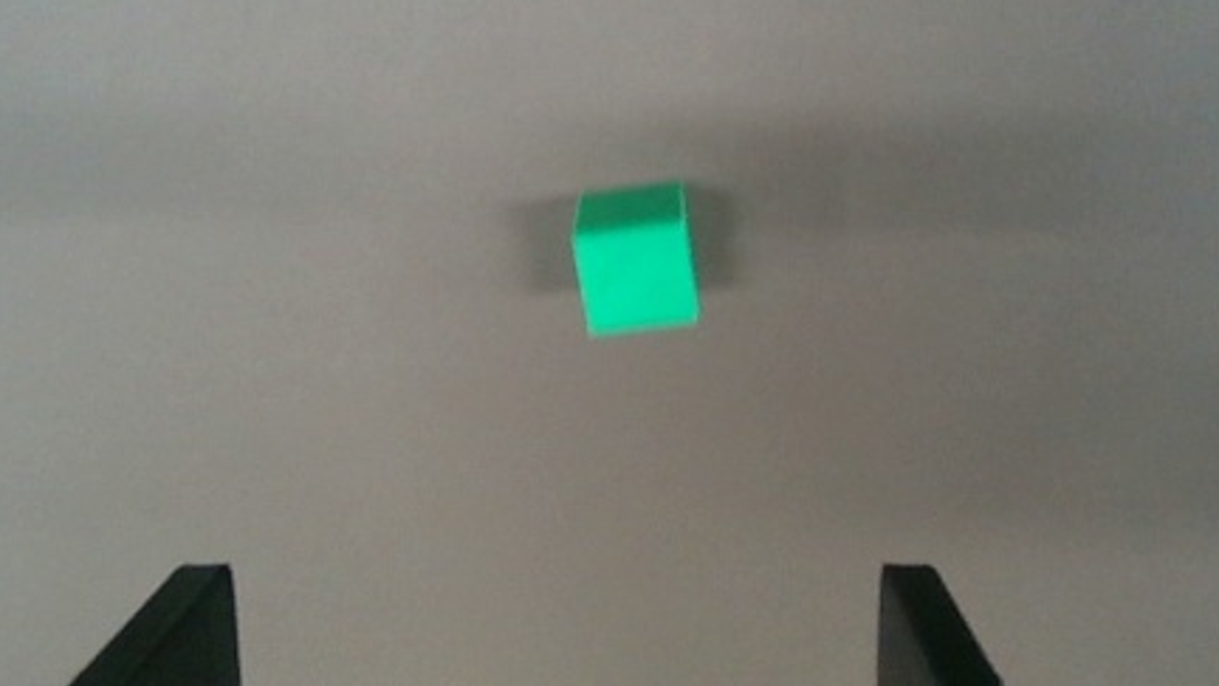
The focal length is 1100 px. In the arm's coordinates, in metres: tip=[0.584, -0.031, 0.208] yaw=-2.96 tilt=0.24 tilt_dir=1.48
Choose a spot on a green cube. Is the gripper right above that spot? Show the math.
Green cube: at (630, 241)
Spot straight below the gripper: (627, 262)
Error right in the picture ≈ 0.001 m
Error up in the picture ≈ 0.006 m
Picture right, in the arm's axes = (cos(yaw), sin(yaw)) = (cos(-2.96), sin(-2.96)) = (-0.984, -0.181)
Picture up, in the arm's axes = (-sin(yaw), cos(yaw)) = (0.181, -0.984)
Move = error right × picture right + error up × picture up = 0.001 × (-0.984, -0.181) + 0.006 × (0.181, -0.984) = (0.000, -0.006) m
Goal = tip + move = (0.584, -0.031) + (0.000, -0.006) = (0.584, -0.037) m
Distance to move = √(0.000² + (-0.006)²) = 0.006 m
Lined up (within 0.02 m)? 0.006 < 0.02, so yes
